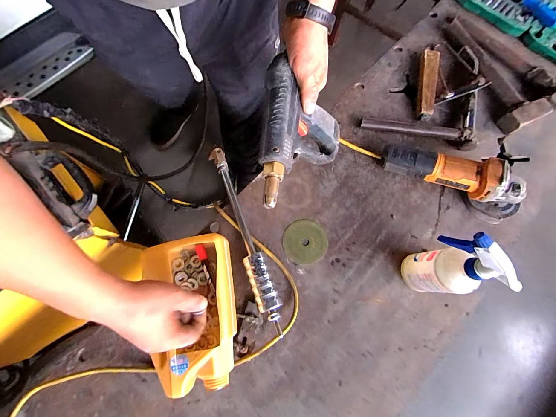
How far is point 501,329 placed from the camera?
1066 millimetres

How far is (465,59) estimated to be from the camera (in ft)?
2.22

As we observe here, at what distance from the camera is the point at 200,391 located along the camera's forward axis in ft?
1.53

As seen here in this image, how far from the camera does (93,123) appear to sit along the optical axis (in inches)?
29.01

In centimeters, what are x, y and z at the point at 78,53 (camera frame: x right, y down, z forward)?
(-72.8, -56.4, 96.7)

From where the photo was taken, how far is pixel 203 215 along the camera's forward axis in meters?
1.16

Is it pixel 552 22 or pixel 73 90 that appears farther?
pixel 73 90

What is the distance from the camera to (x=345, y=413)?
1.527ft

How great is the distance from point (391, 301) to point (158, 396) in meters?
0.46

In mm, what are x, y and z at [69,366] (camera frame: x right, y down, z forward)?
(-373, 282, 473)

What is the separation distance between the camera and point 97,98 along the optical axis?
1.12m

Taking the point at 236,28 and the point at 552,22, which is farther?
the point at 552,22

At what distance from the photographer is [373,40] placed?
1.50 m

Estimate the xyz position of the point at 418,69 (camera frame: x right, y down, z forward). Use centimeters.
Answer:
(36.5, -35.9, 68.5)

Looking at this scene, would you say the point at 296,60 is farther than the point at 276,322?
No

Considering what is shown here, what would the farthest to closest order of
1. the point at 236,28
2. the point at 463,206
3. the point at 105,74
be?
1. the point at 105,74
2. the point at 463,206
3. the point at 236,28

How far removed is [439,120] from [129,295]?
73.8 centimetres

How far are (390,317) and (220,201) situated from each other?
0.82m

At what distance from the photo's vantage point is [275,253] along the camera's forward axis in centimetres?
53.8

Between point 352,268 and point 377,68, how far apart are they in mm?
524

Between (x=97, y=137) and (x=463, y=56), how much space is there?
1.03m

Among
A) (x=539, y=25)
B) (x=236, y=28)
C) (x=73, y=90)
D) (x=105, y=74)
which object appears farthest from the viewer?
(x=105, y=74)

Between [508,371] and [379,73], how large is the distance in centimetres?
120.2
